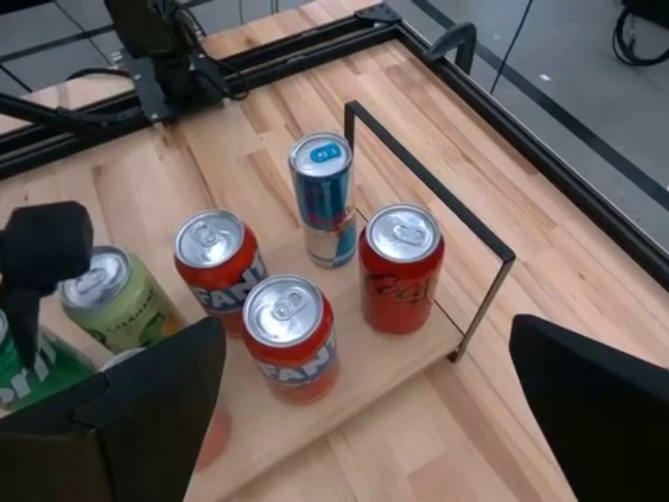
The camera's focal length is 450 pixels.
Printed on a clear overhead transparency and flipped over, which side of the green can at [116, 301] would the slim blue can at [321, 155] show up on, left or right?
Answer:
Left
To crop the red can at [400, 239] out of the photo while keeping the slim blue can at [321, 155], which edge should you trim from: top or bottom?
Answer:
Bottom
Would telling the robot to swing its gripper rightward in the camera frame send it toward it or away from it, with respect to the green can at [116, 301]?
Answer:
Away from it
